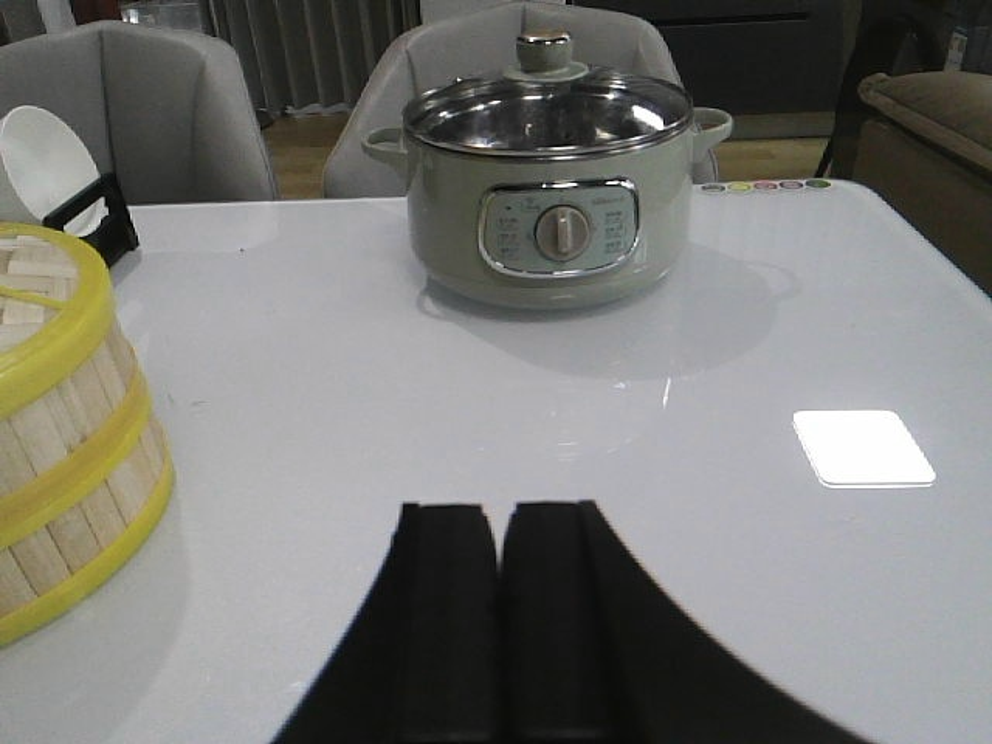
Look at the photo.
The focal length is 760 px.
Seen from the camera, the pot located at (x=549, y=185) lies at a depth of 54 cm.
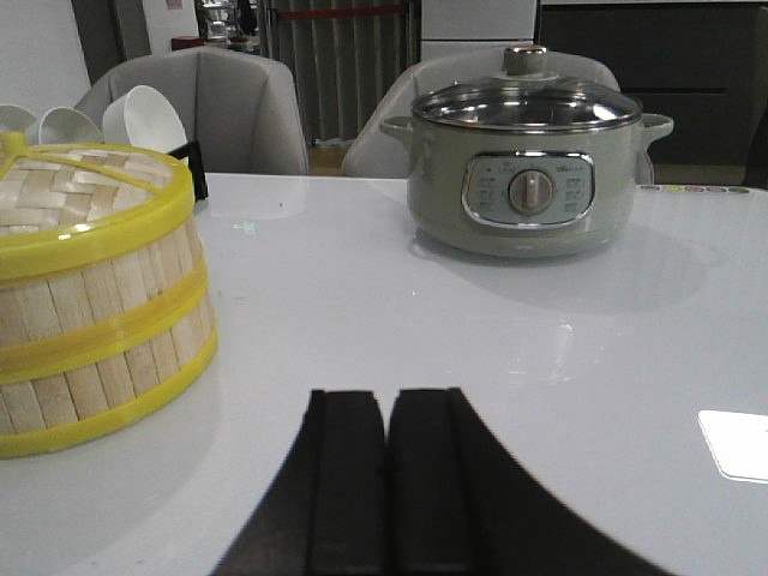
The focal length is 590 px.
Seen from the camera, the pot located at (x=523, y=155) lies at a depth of 53 cm.
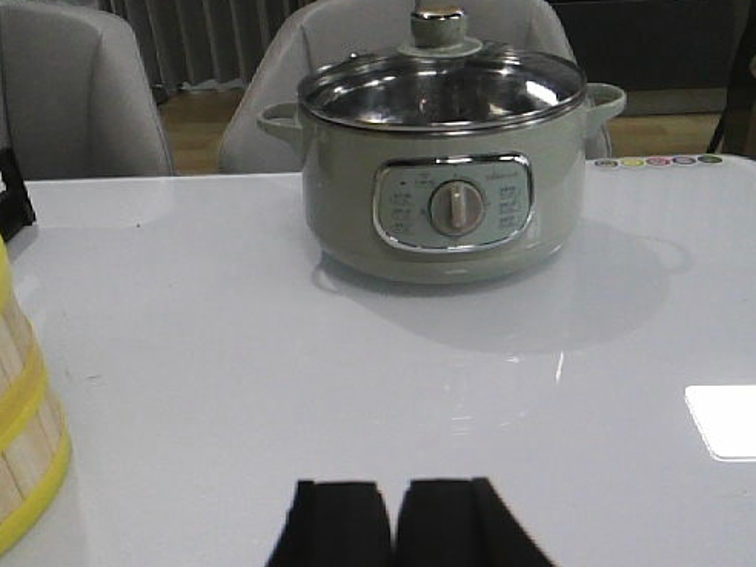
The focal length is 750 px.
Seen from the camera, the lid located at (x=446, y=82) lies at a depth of 60 cm.
